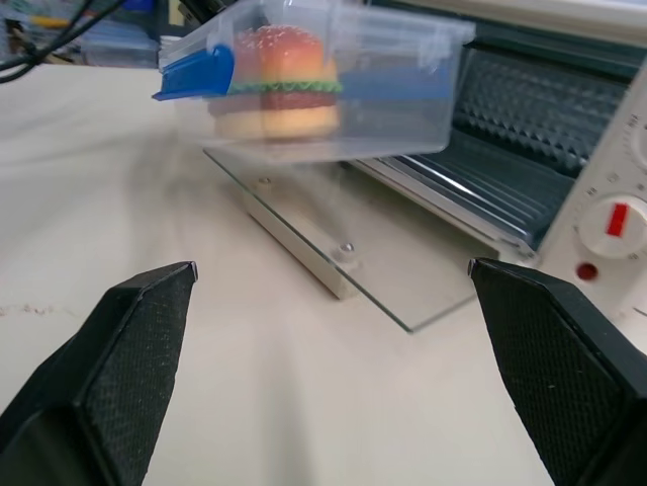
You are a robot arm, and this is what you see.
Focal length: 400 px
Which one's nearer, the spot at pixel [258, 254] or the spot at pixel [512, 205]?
The spot at pixel [258, 254].

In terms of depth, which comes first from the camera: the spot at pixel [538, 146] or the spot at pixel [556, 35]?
The spot at pixel [556, 35].

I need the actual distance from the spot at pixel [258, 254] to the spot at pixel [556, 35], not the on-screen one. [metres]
0.265 m.

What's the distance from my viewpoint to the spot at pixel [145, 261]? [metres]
0.264 m.

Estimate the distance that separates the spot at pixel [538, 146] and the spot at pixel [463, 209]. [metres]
0.203 m.

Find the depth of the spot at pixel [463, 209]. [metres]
0.321 m.

